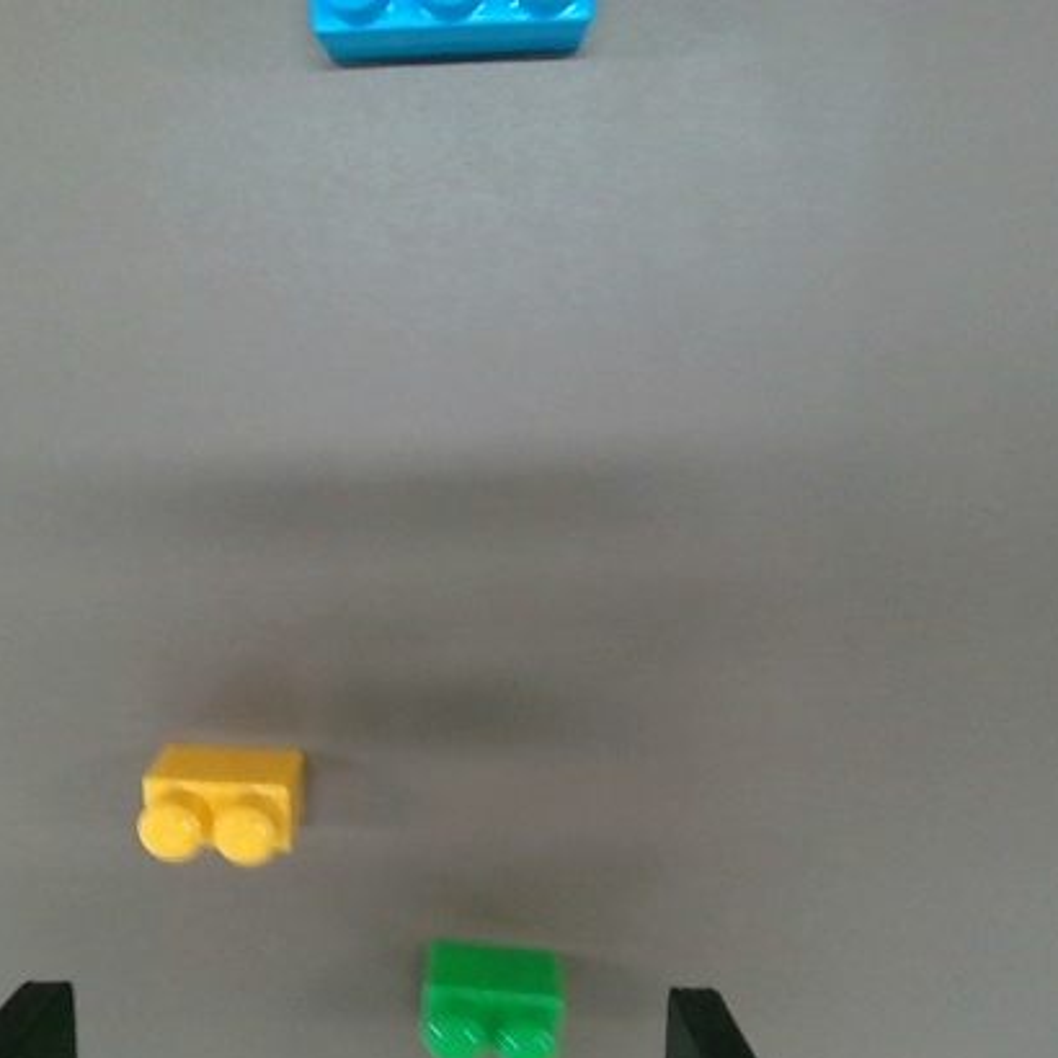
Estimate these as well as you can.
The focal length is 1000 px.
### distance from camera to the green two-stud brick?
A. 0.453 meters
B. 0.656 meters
A. 0.453 meters

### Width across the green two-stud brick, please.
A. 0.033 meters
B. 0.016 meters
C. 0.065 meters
C. 0.065 meters

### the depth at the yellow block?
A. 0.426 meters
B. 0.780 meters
A. 0.426 meters

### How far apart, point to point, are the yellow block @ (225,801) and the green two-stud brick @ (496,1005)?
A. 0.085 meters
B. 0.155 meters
B. 0.155 meters

